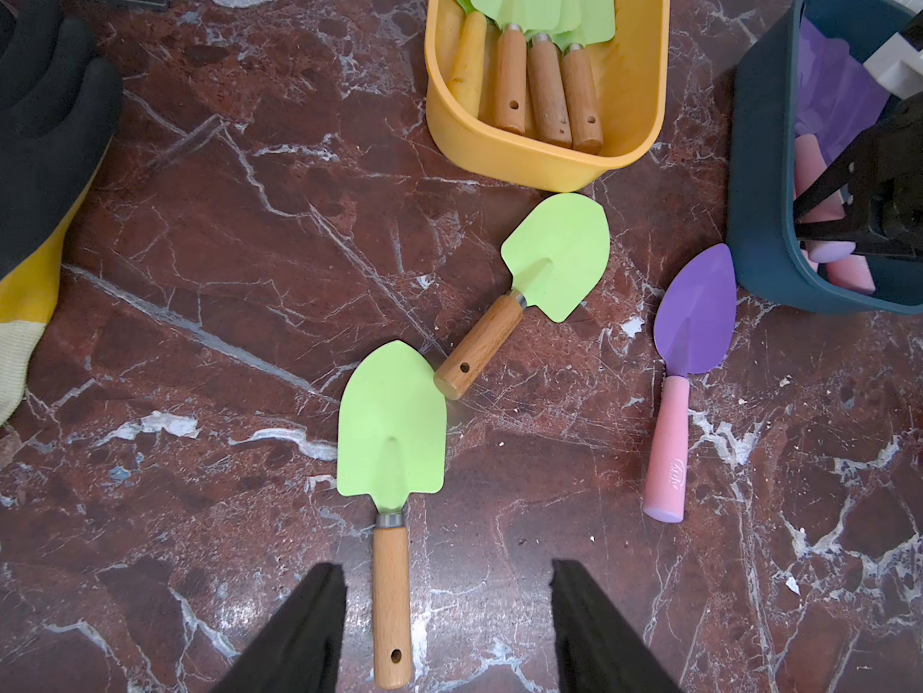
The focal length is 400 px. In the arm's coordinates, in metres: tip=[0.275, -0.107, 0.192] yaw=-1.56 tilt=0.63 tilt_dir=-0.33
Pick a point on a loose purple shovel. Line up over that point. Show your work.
Loose purple shovel: at (692, 310)
Spot straight below the gripper: (382, 470)
Error right in the image ≈ 0.249 m
Error up in the image ≈ 0.114 m
Image right, in the arm's axes = (cos(yaw), sin(yaw)) = (cos(-1.56), sin(-1.56)) = (0.011, -1.000)
Image up, in the arm's axes = (-sin(yaw), cos(yaw)) = (1.000, 0.011)
Move = error right * image right + error up * image up = 0.249 * (0.011, -1.000) + 0.114 * (1.000, 0.011) = (0.117, -0.248) m
New position = tip + move = (0.275, -0.107) + (0.117, -0.248) = (0.392, -0.355) m
Distance to move = sqrt(0.117^2 + (-0.248)^2) = 0.274 m
Lined up before moving (within 0.02 m)? 0.274 >= 0.02, so no
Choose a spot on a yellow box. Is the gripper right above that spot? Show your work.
Yellow box: at (495, 160)
Spot straight below the gripper: (382, 470)
Error right in the image ≈ 0.068 m
Error up in the image ≈ 0.193 m
Image right, in the arm's axes = (cos(yaw), sin(yaw)) = (cos(-1.56), sin(-1.56)) = (0.011, -1.000)
Image up, in the arm's axes = (-sin(yaw), cos(yaw)) = (1.000, 0.011)
Move = error right * image right + error up * image up = 0.068 * (0.011, -1.000) + 0.193 * (1.000, 0.011) = (0.194, -0.066) m
New position = tip + move = (0.275, -0.107) + (0.194, -0.066) = (0.469, -0.173) m
Distance to move = sqrt(0.194^2 + (-0.066)^2) = 0.205 m
Lined up (within 0.02 m)? 0.205 >= 0.02, so no
